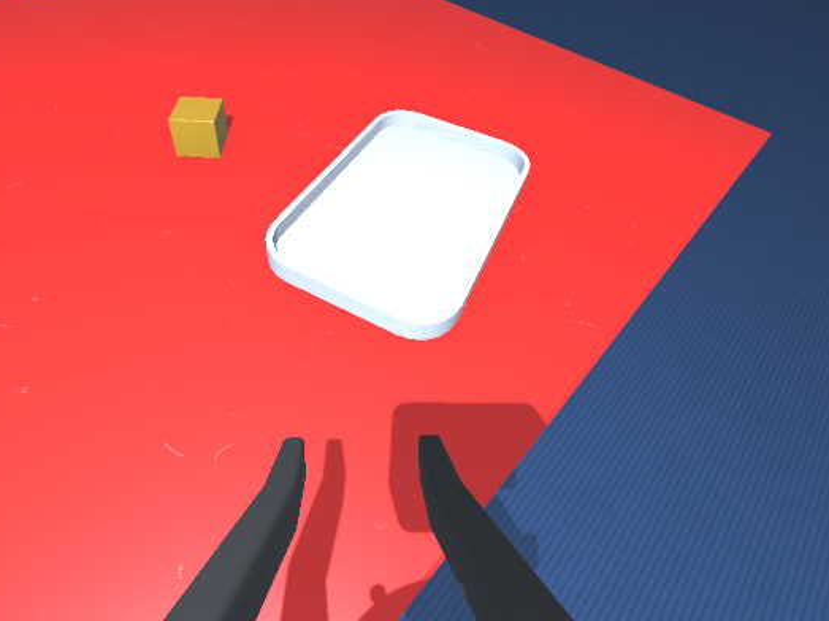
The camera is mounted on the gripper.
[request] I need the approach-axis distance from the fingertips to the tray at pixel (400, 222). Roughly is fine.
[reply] 20 cm
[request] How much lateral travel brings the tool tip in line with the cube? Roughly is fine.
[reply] 12 cm left
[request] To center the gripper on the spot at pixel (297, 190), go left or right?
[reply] Left
